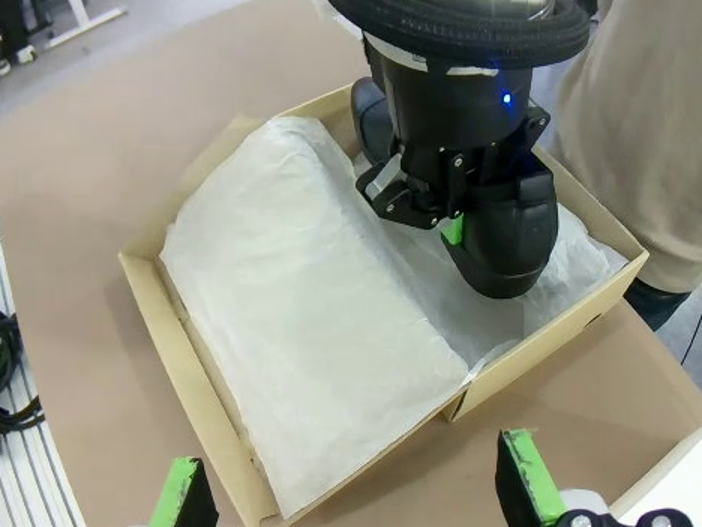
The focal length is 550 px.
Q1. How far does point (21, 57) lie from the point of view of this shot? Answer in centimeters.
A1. Looks like 215.9 cm.

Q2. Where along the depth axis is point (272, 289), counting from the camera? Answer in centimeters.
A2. I'd estimate 45.9 cm.

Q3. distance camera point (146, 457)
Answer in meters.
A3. That's 0.500 m.

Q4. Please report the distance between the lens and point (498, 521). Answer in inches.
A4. Roughly 16.5 in from the viewpoint.

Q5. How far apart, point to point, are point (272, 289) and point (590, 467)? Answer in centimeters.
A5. approx 31.9 cm

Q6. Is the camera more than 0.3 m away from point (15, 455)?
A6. yes

